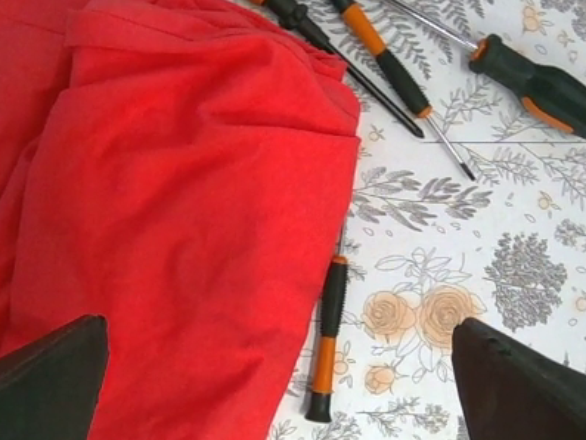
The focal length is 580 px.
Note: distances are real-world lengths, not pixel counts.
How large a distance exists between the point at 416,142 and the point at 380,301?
100 mm

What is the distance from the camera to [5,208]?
274 millimetres

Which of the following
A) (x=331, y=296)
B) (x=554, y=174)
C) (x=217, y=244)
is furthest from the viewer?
(x=554, y=174)

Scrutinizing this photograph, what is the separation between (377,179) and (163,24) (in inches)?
5.84

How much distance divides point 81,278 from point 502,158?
0.262 meters

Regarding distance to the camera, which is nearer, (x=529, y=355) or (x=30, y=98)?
(x=529, y=355)

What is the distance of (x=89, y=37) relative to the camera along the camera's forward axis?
274 millimetres

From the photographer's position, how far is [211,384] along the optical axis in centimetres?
29.0

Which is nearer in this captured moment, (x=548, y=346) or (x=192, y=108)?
(x=192, y=108)

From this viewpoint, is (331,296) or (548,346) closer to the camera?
(331,296)

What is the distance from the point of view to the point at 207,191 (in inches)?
11.54

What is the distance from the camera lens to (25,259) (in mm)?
273

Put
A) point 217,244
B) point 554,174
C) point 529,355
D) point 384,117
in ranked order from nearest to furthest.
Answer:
point 529,355 < point 217,244 < point 384,117 < point 554,174

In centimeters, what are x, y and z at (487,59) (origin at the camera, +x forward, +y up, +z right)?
(34.9, 9.6, 11.7)

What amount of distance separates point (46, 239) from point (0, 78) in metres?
0.085

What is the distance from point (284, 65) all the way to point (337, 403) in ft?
0.627

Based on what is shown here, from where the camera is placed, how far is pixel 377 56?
1.134ft

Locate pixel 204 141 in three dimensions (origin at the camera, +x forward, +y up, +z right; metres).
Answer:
(0.284, 0.038, -0.043)

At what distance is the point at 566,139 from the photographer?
0.380m

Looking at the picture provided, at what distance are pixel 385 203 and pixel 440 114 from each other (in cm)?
6.7

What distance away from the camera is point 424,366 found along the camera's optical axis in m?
0.345

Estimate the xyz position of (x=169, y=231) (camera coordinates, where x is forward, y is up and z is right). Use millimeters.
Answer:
(291, -6, -63)

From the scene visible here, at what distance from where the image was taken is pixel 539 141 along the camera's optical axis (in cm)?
37.5
